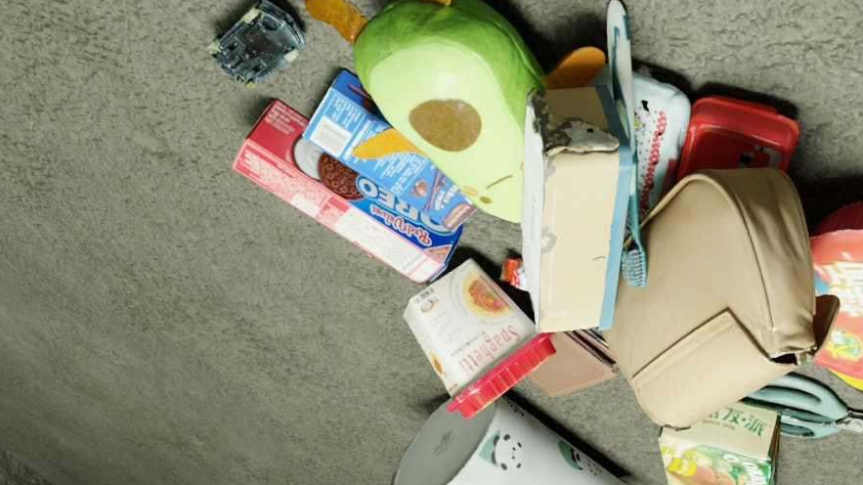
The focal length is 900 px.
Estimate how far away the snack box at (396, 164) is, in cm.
77.1
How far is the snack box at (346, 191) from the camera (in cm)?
82.2
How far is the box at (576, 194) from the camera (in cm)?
61.9
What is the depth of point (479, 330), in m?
0.821
